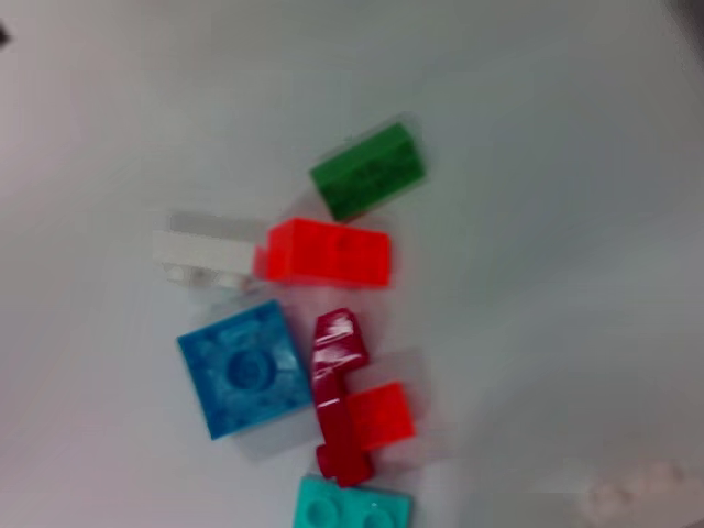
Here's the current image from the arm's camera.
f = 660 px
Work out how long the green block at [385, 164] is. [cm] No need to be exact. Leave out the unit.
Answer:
3
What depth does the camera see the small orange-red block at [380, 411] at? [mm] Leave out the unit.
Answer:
189
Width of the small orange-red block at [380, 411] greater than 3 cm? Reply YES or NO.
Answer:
NO
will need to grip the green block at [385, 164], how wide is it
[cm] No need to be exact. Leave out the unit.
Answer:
2
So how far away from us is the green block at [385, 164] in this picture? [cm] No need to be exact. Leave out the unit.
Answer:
20
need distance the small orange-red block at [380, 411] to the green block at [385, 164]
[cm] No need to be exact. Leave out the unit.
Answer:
7
